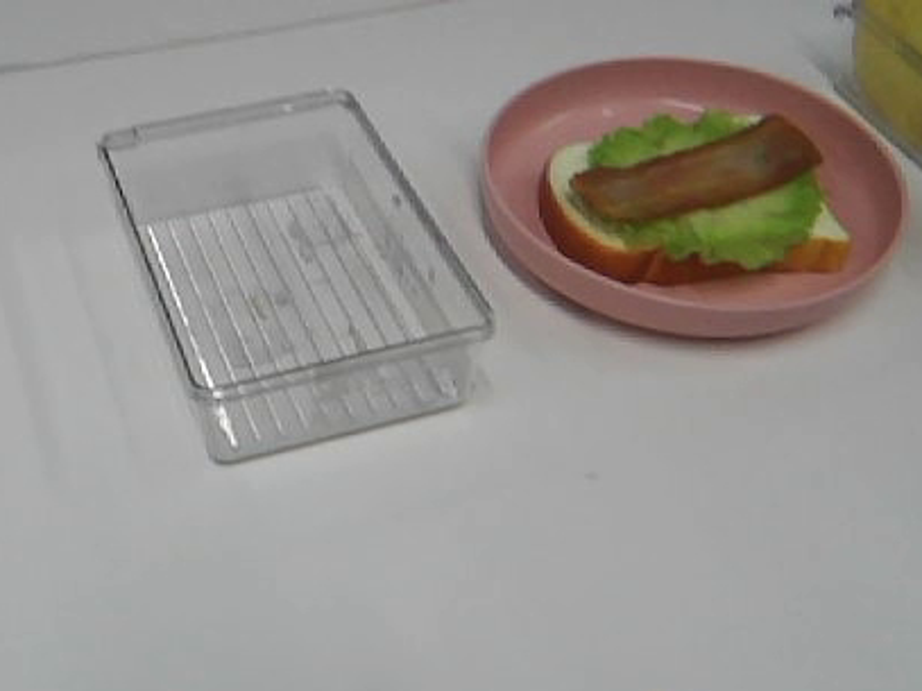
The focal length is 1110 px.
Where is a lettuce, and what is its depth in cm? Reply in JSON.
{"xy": [748, 232], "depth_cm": 54.0}
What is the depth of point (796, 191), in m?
0.55
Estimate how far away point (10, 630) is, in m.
0.42
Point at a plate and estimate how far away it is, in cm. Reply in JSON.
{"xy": [592, 100], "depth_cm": 63.3}
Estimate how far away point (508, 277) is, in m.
0.56
